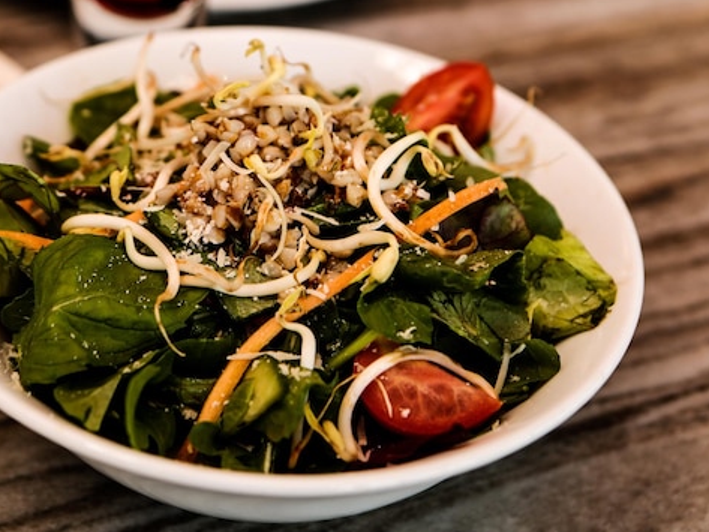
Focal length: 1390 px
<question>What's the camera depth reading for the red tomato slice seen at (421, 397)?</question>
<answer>14.3 in.</answer>
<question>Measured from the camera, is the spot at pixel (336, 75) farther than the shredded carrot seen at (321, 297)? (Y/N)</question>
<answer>Y.</answer>
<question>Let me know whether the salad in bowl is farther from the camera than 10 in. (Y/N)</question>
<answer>Y.</answer>
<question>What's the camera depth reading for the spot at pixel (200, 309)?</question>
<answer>15.0 in.</answer>
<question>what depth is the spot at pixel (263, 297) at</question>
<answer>14.8 in.</answer>
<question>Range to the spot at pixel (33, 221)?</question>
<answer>16.4 in.</answer>
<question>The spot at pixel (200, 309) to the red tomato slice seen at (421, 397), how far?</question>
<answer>2.6 in.</answer>
